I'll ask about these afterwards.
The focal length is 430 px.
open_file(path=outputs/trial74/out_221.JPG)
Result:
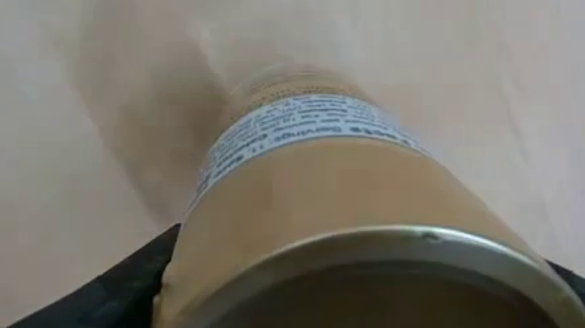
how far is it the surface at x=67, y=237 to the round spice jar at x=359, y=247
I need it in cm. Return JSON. {"answer_cm": 15.1}
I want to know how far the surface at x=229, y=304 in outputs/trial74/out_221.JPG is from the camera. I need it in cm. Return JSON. {"answer_cm": 5.7}
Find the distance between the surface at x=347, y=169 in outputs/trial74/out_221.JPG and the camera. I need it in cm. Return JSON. {"answer_cm": 7.0}
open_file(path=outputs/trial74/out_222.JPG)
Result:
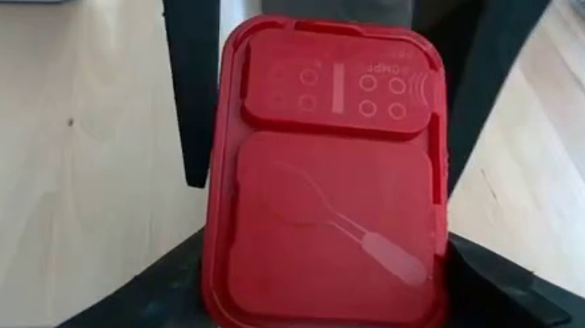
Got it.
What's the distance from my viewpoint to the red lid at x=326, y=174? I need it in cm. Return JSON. {"answer_cm": 8.1}
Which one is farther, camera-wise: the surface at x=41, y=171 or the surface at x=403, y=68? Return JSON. {"answer": "surface at x=41, y=171"}
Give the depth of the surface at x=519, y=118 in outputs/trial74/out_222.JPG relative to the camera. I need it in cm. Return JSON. {"answer_cm": 32.4}
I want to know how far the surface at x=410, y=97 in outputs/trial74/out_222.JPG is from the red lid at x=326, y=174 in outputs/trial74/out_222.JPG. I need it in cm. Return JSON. {"answer_cm": 2.3}
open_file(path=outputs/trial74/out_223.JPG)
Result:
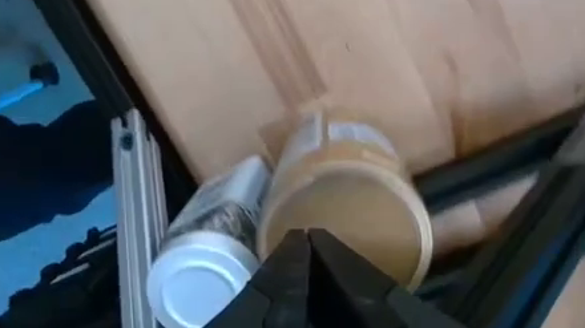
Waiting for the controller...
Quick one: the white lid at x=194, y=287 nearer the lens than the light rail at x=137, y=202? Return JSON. {"answer": true}
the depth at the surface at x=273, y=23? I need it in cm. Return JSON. {"answer_cm": 23.8}
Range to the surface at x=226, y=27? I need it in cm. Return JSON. {"answer_cm": 24.2}
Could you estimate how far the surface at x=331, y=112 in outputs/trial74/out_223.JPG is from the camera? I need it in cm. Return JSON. {"answer_cm": 24.8}
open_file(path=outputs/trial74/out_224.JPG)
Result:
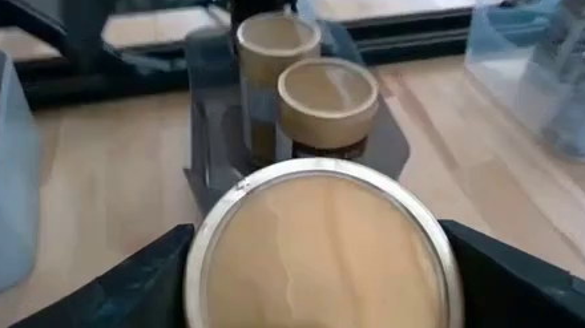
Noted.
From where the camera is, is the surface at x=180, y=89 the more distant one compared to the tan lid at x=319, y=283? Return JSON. {"answer": true}
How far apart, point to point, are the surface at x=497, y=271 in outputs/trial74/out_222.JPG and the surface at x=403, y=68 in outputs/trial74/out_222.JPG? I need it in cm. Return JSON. {"answer_cm": 4.2}
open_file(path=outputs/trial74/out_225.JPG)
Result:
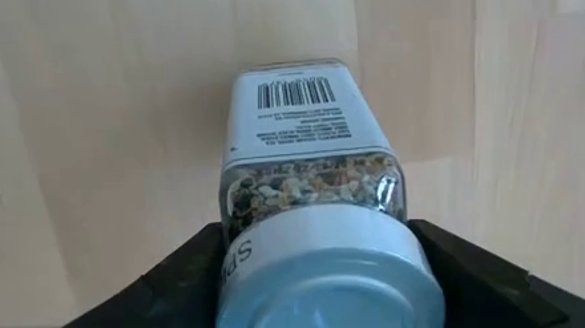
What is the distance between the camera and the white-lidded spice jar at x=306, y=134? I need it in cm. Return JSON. {"answer_cm": 10.4}
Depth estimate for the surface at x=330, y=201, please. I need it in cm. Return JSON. {"answer_cm": 8.8}
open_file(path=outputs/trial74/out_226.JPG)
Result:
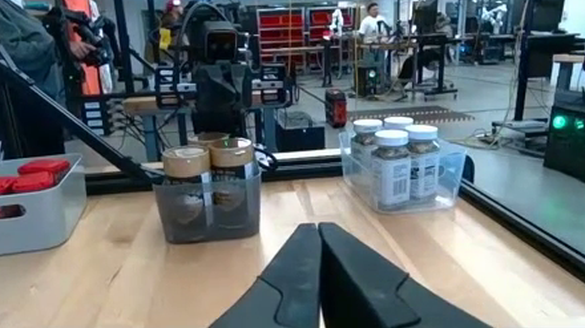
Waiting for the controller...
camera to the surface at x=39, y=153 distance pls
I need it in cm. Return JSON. {"answer_cm": 80.5}
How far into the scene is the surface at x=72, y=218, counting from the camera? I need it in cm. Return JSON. {"answer_cm": 59.7}
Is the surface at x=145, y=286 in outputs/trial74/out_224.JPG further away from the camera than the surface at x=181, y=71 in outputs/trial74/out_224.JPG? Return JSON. {"answer": false}
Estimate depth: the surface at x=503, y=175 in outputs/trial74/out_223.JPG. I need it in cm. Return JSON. {"answer_cm": 23.0}
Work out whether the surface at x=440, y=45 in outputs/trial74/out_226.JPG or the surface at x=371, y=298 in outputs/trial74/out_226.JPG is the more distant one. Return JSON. {"answer": "surface at x=440, y=45 in outputs/trial74/out_226.JPG"}
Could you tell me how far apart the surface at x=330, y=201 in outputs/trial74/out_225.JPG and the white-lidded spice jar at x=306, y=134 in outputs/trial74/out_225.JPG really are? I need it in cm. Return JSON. {"answer_cm": 2.2}
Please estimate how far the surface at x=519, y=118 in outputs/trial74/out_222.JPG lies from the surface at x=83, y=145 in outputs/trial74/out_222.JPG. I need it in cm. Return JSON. {"answer_cm": 29.5}
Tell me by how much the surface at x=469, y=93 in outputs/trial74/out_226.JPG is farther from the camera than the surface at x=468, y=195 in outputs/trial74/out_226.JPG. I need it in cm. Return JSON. {"answer_cm": 442.7}
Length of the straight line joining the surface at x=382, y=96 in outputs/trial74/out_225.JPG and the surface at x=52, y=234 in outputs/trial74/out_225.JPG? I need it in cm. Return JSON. {"answer_cm": 15.1}
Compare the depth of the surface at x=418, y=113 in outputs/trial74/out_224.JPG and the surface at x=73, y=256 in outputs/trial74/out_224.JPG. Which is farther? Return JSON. {"answer": "surface at x=418, y=113 in outputs/trial74/out_224.JPG"}
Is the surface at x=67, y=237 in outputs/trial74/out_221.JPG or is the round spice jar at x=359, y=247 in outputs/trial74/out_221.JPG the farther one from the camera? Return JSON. {"answer": "surface at x=67, y=237 in outputs/trial74/out_221.JPG"}
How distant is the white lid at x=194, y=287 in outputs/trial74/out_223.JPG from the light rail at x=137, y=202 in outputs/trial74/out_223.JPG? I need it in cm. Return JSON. {"answer_cm": 7.4}
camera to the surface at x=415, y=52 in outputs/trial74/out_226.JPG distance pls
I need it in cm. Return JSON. {"answer_cm": 491.9}
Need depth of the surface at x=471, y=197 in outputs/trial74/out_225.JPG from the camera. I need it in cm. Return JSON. {"answer_cm": 19.6}
